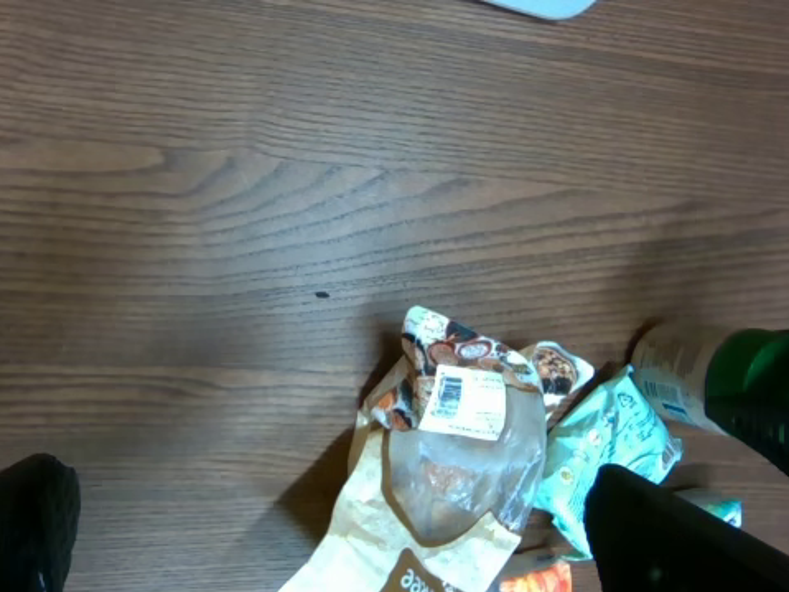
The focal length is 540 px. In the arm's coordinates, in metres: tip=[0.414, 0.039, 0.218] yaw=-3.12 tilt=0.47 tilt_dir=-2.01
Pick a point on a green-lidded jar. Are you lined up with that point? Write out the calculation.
Green-lidded jar: at (700, 363)
Spot straight below the gripper: (241, 342)
Offset right in the picture ≈ 0.275 m
Offset up in the picture ≈ -0.011 m
Picture right, in the arm's axes = (cos(yaw), sin(yaw)) = (cos(-3.12), sin(-3.12)) = (-1.000, -0.022)
Picture up, in the arm's axes = (-sin(yaw), cos(yaw)) = (0.022, -1.000)
Move = offset right × picture right + offset up × picture up = 0.275 × (-1.000, -0.022) + (-0.011) × (0.022, -1.000) = (-0.275, 0.005) m
New position = tip + move = (0.414, 0.039) + (-0.275, 0.005) = (0.139, 0.044) m
Length of the move = √((-0.275)² + 0.005²) = 0.275 m
Lined up (within 0.02 m)? 0.275 ≥ 0.02, so no
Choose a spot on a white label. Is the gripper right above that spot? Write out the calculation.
White label: at (466, 403)
Spot straight below the gripper: (241, 342)
Offset right in the picture ≈ 0.116 m
Offset up in the picture ≈ -0.029 m
Picture right, in the arm's axes = (cos(yaw), sin(yaw)) = (cos(-3.12), sin(-3.12)) = (-1.000, -0.022)
Picture up, in the arm's axes = (-sin(yaw), cos(yaw)) = (0.022, -1.000)
Move = offset right × picture right + offset up × picture up = 0.116 × (-1.000, -0.022) + (-0.029) × (0.022, -1.000) = (-0.117, 0.026) m
New position = tip + move = (0.414, 0.039) + (-0.117, 0.026) = (0.297, 0.065) m
Length of the move = √((-0.117)² + 0.026²) = 0.120 m
Lined up (within 0.02 m)? 0.120 ≥ 0.02, so no
